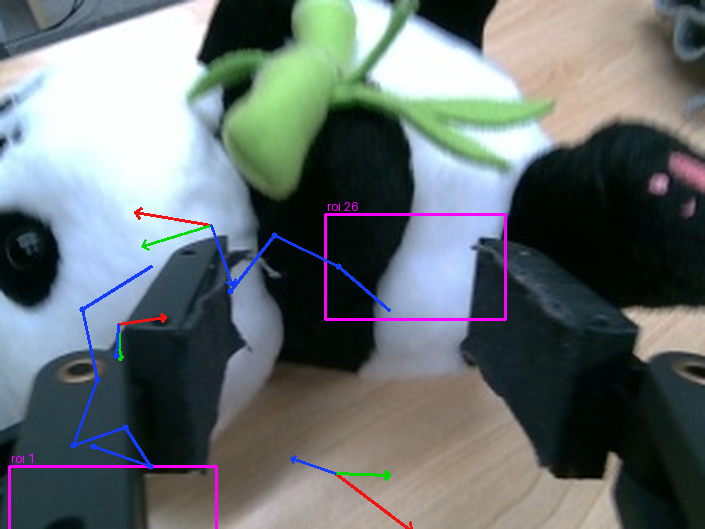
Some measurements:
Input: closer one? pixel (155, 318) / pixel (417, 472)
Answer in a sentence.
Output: Pixel (155, 318) is closest.
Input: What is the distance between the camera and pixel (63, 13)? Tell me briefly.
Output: Around 1327 mm.
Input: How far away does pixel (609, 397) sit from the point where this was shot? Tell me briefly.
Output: Roughly 77 mm.
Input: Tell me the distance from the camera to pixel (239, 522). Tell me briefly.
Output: Roughly 176 mm.
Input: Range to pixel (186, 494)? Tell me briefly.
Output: Roughly 178 mm.
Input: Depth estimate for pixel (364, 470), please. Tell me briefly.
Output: Around 191 mm.
